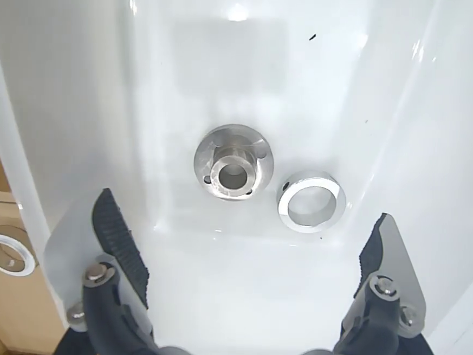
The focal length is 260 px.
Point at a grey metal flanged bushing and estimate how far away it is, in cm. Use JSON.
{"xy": [232, 162], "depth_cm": 16.3}
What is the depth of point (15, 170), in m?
0.09
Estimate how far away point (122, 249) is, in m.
0.10
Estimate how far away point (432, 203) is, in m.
0.21
